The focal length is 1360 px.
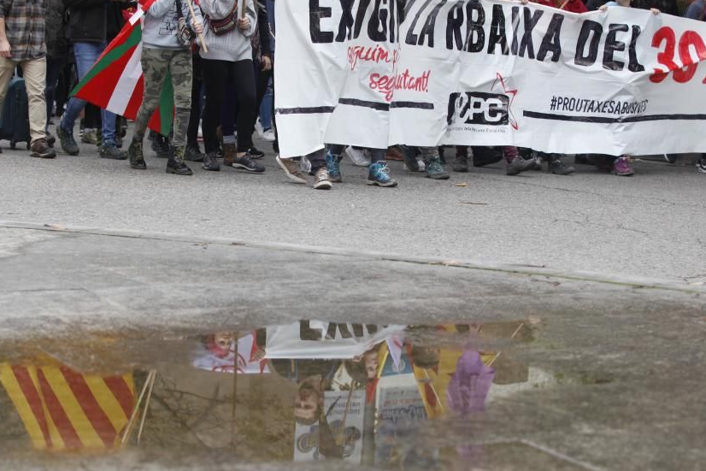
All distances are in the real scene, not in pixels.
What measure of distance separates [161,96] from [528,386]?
7.62 m

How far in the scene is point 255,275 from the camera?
673 cm

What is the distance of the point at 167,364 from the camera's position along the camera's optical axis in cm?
492

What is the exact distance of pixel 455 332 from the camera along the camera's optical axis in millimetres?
5638

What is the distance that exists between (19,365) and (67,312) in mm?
896

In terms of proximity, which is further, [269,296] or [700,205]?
[700,205]

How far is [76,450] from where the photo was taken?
3.90 meters

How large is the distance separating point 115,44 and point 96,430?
26.9 feet

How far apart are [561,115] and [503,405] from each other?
854 cm

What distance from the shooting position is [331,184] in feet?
35.0

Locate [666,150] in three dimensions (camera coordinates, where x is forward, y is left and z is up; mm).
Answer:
(13331, -3052, 825)

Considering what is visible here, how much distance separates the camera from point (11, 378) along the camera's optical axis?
4645mm

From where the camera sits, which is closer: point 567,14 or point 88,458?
point 88,458

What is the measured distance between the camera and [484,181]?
38.4ft

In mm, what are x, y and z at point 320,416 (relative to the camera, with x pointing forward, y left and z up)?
(4347, 105, -577)

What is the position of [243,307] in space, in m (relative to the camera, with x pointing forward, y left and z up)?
(5.97, 0.48, -0.31)

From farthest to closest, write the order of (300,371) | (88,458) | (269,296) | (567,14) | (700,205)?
(567,14) > (700,205) > (269,296) > (300,371) > (88,458)

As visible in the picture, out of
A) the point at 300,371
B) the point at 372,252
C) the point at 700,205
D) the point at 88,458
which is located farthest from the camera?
the point at 700,205

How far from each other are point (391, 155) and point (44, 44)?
3.58 meters

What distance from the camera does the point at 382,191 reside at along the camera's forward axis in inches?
419

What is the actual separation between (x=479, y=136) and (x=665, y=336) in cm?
670

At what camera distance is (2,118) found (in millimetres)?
12664
